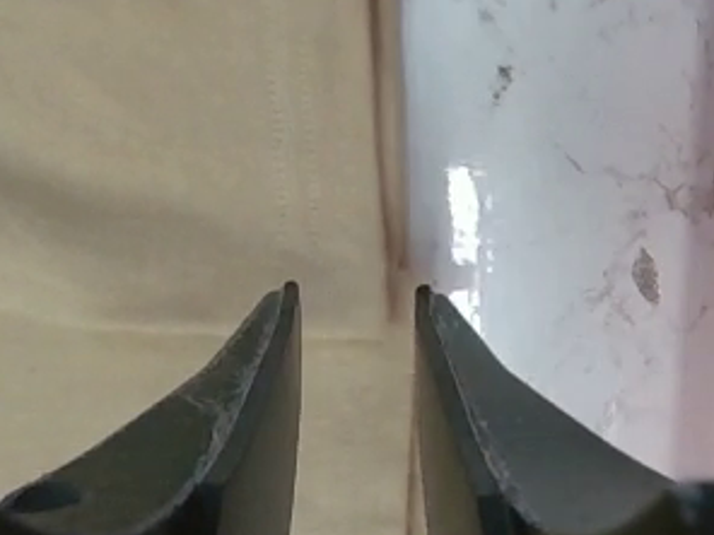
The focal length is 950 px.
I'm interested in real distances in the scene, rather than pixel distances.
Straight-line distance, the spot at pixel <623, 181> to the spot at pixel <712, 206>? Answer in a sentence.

Measured in 3D, the distance from the spot at pixel <623, 181> to the spot at pixel <712, 206> is 2.1 cm.

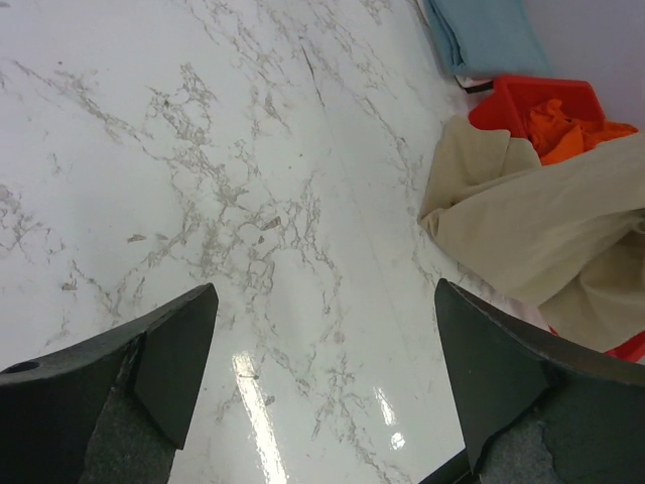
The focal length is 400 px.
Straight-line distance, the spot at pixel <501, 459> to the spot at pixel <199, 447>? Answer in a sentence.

Measured in 3D, the distance from the spot at pixel <501, 459> to the spot at pixel <199, 447> is 28.8 cm.

